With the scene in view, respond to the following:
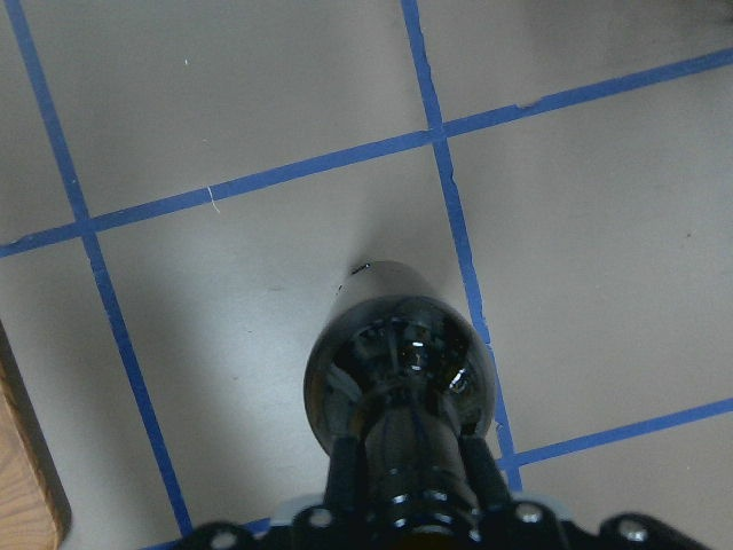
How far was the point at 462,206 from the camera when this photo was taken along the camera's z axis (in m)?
0.354

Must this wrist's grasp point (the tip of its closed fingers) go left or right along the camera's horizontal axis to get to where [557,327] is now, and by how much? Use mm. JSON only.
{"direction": "right", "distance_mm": 117}

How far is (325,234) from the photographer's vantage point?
13.99 inches

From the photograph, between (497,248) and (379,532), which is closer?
(379,532)

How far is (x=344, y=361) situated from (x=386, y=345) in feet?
0.055

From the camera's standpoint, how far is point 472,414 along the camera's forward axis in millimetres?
185

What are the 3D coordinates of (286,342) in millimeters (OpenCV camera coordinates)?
(-60, 49, 367)

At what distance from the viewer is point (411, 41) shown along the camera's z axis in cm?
33.8

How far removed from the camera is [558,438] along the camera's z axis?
0.382 meters

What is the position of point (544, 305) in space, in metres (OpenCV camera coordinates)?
(0.118, 0.023, 0.366)

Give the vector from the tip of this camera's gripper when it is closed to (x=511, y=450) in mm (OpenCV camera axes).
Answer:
(89, 70, 223)

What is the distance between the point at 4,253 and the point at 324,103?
23.7cm

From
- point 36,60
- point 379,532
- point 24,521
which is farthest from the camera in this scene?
point 24,521

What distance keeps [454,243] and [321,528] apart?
26.8cm

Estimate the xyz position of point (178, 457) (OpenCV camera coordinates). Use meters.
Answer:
(-0.140, 0.133, 0.378)

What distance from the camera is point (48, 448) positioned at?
0.375 meters

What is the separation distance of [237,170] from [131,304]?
11.8 centimetres

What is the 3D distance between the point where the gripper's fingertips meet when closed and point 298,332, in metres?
0.216

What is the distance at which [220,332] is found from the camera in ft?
1.197

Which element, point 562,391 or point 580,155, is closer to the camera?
point 580,155

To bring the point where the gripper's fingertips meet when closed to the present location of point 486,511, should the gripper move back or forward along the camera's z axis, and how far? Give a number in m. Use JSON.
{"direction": "back", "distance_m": 0.041}

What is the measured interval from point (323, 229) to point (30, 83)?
0.209 metres

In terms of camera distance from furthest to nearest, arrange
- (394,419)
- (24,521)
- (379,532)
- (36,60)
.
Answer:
(24,521) → (36,60) → (394,419) → (379,532)

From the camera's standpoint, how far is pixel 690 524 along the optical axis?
0.395 meters

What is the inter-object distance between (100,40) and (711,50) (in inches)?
15.50

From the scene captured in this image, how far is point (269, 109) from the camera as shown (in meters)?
0.342
